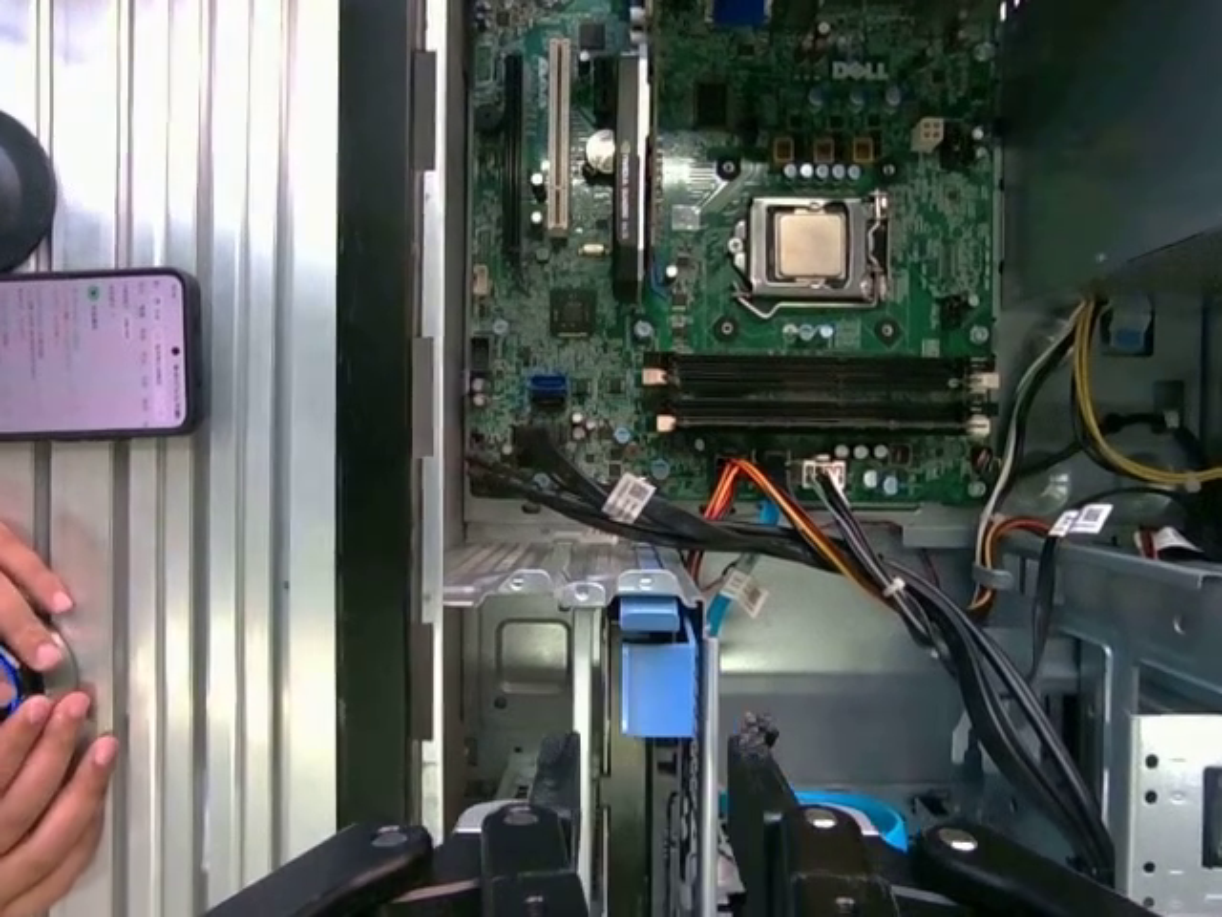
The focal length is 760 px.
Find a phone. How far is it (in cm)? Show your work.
Pixel: (100, 344)
Edges: (98, 273), (101, 439)
Span in the image = √((101 - 98)² + (439 - 273)²) = 166 px
True span ≈ 7.9 cm
Depth = focal length · true span / span in the image = 760 · 7.9 / 166 = 36.2 cm
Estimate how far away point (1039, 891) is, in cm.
9.3
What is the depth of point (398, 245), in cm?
19.4
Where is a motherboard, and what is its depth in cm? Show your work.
Pixel: (736, 195)
Edges: (472, 253), (993, 253)
Span in the image = 993 - 472 = 521 px
True span ≈ 24.3 cm
Depth = focal length · true span / span in the image = 760 · 24.3 / 521 = 35.4 cm
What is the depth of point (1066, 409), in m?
0.36
